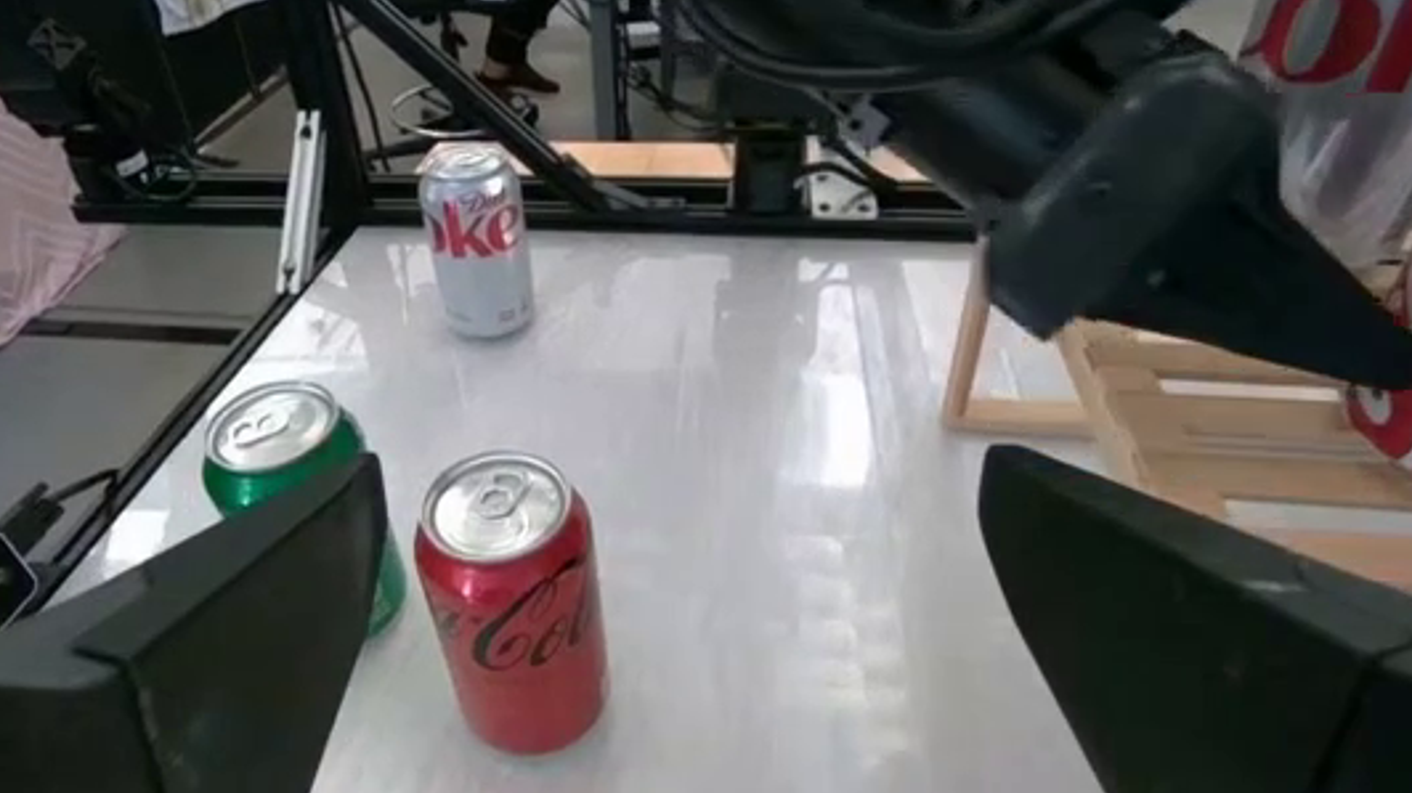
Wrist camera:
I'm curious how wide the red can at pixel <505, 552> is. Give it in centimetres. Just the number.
6.1
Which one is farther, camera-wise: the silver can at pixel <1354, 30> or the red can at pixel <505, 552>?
red can
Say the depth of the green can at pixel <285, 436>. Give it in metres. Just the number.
0.349
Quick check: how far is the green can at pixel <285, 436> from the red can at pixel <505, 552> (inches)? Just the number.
4.6
